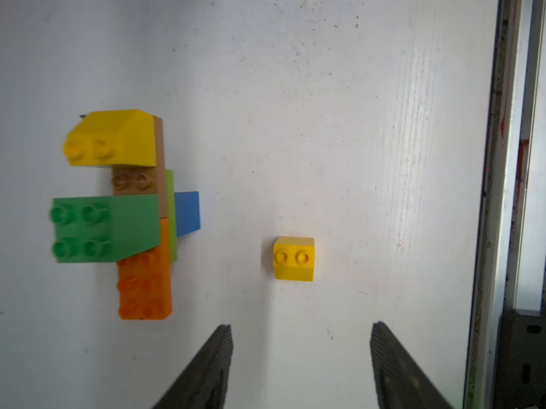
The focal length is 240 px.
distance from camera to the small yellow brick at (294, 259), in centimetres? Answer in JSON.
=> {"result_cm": 18.4}
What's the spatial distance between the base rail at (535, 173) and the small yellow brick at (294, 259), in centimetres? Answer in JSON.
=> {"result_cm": 20.6}
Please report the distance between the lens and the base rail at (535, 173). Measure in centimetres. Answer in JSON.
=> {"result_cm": 17.4}
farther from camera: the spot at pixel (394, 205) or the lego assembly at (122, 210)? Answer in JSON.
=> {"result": "spot at pixel (394, 205)"}
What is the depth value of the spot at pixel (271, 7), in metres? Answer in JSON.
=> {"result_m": 0.203}
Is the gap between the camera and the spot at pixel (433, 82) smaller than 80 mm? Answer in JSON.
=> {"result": false}
